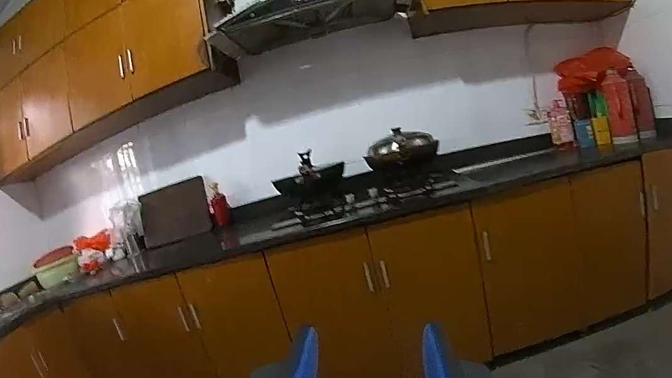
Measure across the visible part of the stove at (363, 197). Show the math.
Actual span ≈ 76.1 cm
Opposite edges: (284, 218), (455, 174)
Span in pixels = √((455 - 284)² + (218 - 174)²) = 177 px
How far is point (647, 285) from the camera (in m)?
1.408
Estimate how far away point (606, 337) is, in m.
1.415
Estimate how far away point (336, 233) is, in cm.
133.3
